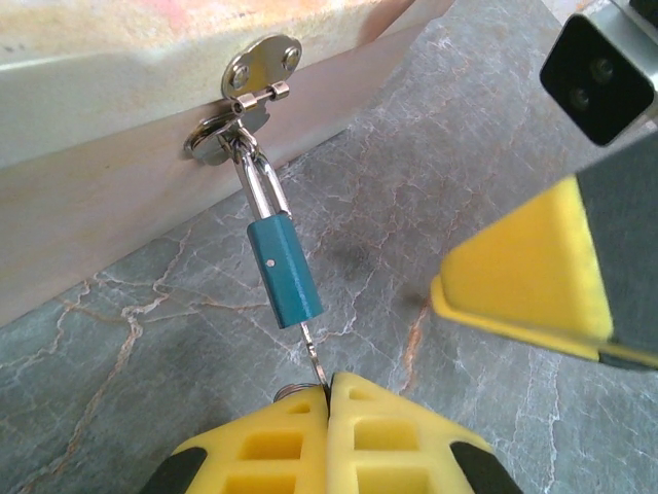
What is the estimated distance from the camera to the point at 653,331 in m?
0.075

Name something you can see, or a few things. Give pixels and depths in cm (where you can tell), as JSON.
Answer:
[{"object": "padlock", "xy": [283, 271], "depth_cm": 8.7}, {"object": "key", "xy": [314, 357]}, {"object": "tin", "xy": [103, 175], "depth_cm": 7.7}]

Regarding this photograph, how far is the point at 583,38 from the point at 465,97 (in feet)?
0.529

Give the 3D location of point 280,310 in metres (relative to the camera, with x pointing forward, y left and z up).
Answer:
(0.087, 0.009, -0.013)

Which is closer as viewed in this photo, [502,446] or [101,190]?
[101,190]

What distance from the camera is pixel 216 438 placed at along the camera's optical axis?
0.066 m

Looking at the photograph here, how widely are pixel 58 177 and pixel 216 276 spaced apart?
7.5cm

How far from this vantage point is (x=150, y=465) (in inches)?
4.16

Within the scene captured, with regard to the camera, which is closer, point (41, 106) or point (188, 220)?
point (41, 106)

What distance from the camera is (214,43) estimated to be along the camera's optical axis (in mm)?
65

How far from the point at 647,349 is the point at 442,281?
1.76 inches

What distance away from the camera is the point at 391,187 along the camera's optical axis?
0.678ft

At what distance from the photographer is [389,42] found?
5.27 inches

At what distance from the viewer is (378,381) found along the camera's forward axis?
152 millimetres

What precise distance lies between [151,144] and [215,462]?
0.059 meters

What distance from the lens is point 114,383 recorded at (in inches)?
4.33

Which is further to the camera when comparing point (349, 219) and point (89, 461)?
point (349, 219)

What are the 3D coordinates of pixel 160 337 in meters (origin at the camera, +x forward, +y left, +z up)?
(0.121, 0.049, -0.027)
